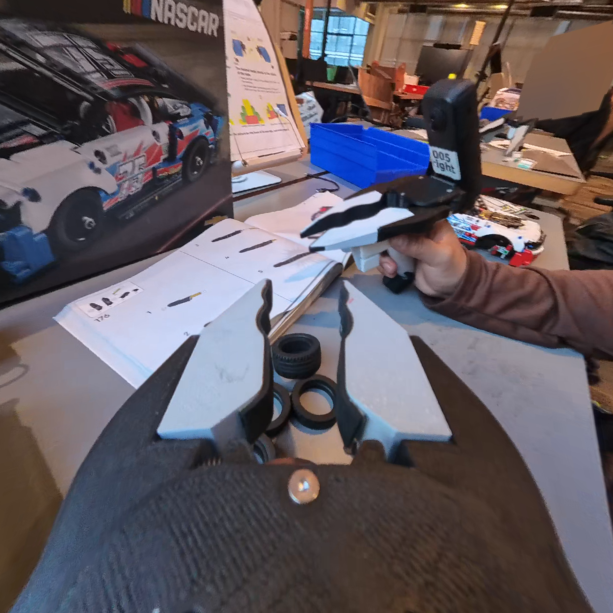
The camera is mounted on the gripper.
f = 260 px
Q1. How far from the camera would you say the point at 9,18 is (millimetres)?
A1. About 182 mm from the camera.

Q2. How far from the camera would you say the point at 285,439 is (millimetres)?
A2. About 194 mm from the camera.

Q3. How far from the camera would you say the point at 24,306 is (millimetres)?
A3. About 260 mm from the camera.

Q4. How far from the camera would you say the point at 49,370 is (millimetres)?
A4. About 214 mm from the camera.

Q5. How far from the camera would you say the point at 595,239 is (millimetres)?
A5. About 982 mm from the camera.

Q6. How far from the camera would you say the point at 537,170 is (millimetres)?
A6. About 673 mm from the camera.

